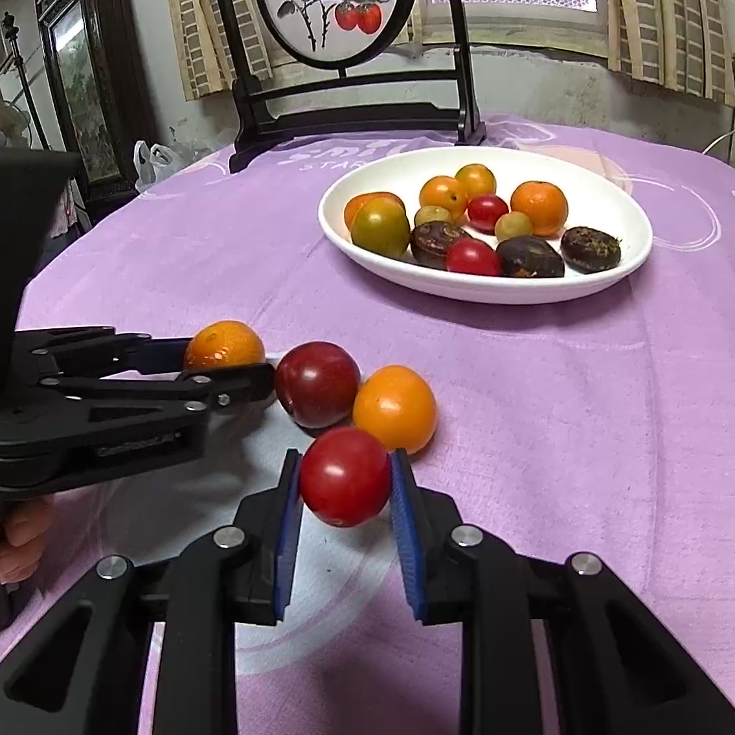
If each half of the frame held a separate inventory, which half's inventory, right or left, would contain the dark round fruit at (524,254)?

right

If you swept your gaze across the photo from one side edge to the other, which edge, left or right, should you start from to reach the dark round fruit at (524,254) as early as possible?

right

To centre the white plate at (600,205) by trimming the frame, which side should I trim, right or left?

left

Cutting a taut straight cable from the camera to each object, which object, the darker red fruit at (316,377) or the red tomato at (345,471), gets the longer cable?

the darker red fruit

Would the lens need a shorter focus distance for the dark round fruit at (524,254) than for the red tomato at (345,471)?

no

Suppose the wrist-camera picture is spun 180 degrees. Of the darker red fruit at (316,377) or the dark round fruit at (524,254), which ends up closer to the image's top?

the darker red fruit

